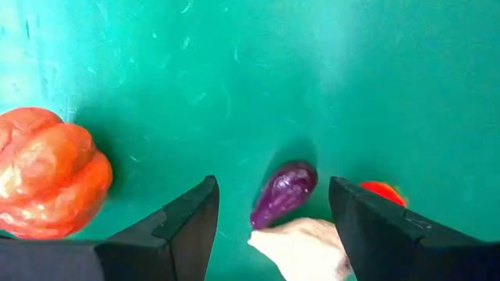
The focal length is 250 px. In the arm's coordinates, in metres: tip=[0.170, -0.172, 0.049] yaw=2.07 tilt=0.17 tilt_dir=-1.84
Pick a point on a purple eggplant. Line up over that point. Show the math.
Purple eggplant: pixel (287, 190)
Where the gripper would land: (278, 151)
Error right in the image ≈ 0.006 m
Error up in the image ≈ -0.019 m
Image right, in the arm's axes = (cos(yaw), sin(yaw)) = (cos(2.07), sin(2.07)) = (-0.479, 0.878)
Image up, in the arm's axes = (-sin(yaw), cos(yaw)) = (-0.878, -0.479)
Move = error right × image right + error up × image up = 0.006 × (-0.479, 0.878) + (-0.019) × (-0.878, -0.479) = (0.014, 0.014) m
New position = tip + move = (0.170, -0.172) + (0.014, 0.014) = (0.184, -0.158) m
Length of the move = √(0.014² + 0.014²) = 0.01980 m
Lined up before moving (within 0.02 m)? 0.01980 < 0.02, so yes
